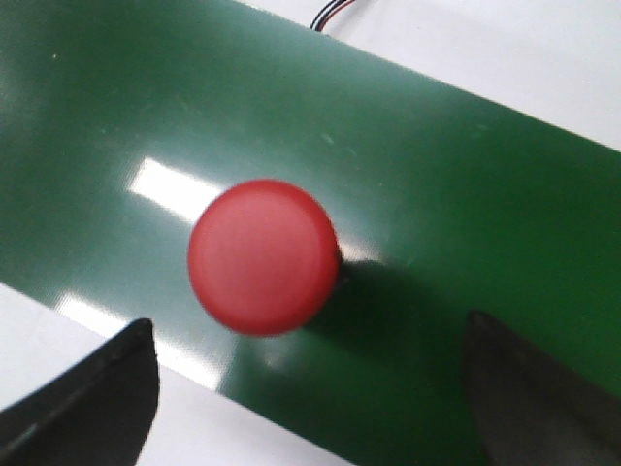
How far above or below the gripper's pointing line is the red button in the wrist camera image in m? up by 0.032 m
right shift needed to reach the red button? no
